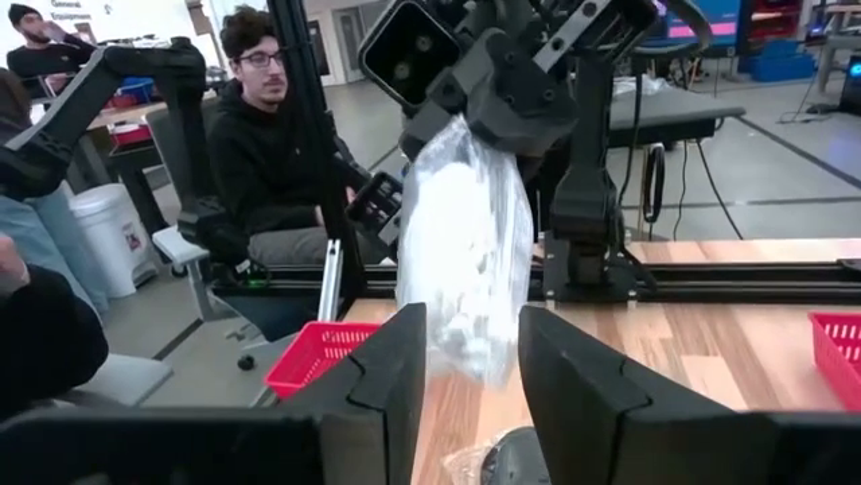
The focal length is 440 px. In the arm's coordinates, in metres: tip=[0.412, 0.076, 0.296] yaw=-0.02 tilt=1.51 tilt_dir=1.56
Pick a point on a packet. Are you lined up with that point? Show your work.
Packet: at (463, 256)
Spot straight below the gripper: below the image
Error right in the image ≈ -0.001 m
Error up in the image ≈ 0.036 m
Image right, in the arm's axes = (cos(yaw), sin(yaw)) = (cos(-0.02), sin(-0.02)) = (1.000, -0.020)
Image up, in the arm's axes = (-sin(yaw), cos(yaw)) = (0.020, 1.000)
Move = error right × image right + error up × image up = -0.001 × (1.000, -0.020) + 0.036 × (0.020, 1.000) = (0.000, 0.036) m
Goal = tip + move = (0.412, 0.076) + (0.000, 0.036) = (0.412, 0.112) m
Distance to move = √(0.000² + 0.036²) = 0.036 m
Lined up (within 0.02 m)? 0.036 ≥ 0.02, so no
